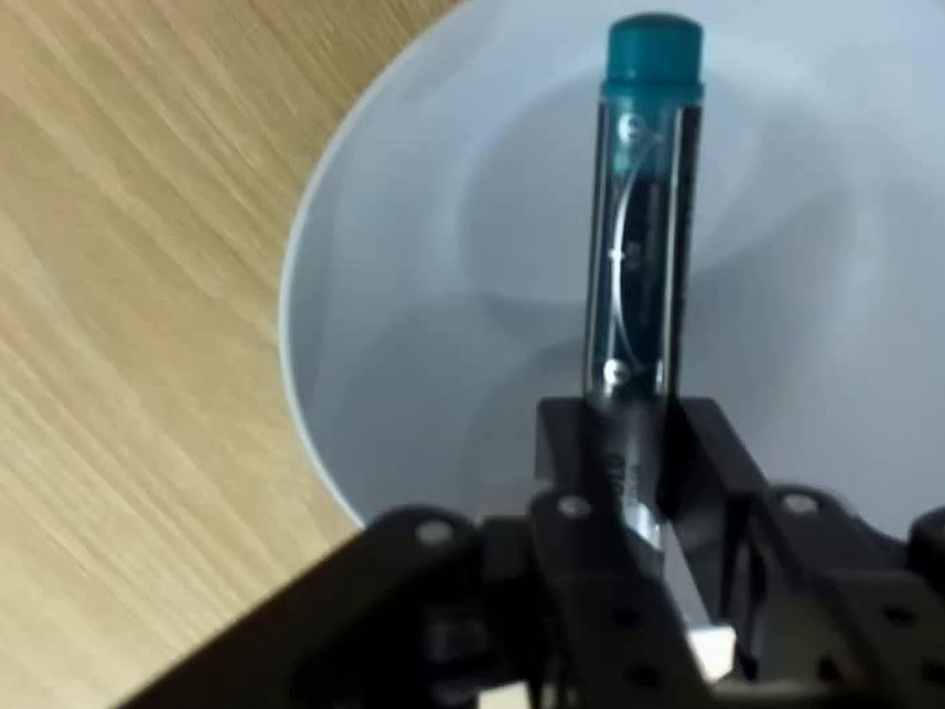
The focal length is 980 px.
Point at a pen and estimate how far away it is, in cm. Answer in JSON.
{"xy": [640, 235], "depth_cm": 15.0}
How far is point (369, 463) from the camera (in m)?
0.233
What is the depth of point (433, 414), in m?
0.261
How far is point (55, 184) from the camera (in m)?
0.258
